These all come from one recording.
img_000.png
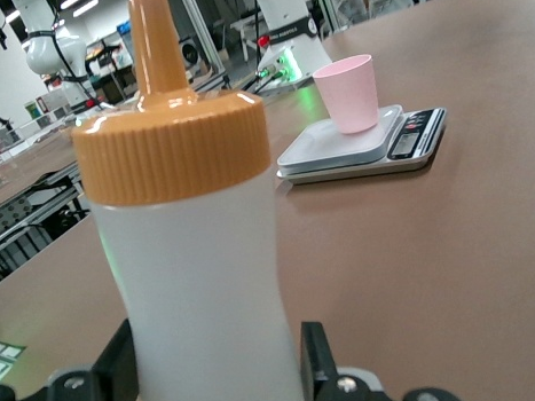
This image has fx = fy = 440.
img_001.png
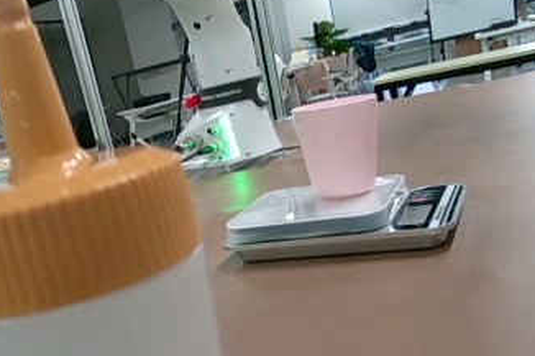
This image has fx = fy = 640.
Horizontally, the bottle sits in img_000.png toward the left.
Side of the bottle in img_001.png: left.
